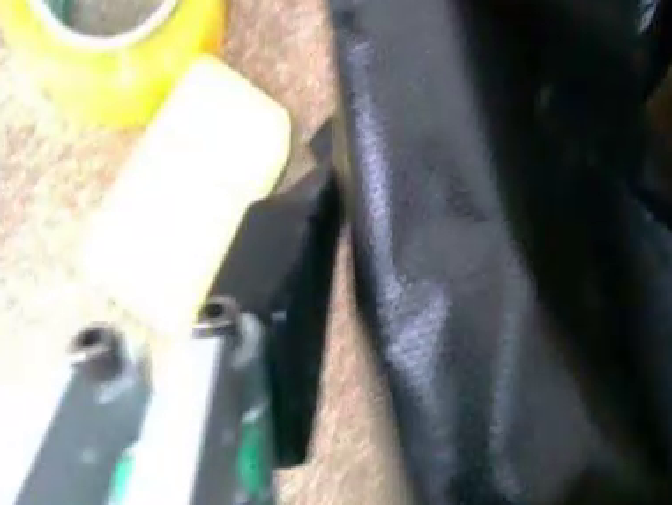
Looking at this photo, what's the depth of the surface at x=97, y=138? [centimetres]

About 36 centimetres from the camera.

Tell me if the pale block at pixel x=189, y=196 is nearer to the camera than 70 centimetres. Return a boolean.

True

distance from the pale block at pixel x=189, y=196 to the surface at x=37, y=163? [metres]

I get 0.10 metres.

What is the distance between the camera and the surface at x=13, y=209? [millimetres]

354 millimetres from the camera.

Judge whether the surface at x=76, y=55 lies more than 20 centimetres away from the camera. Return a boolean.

True

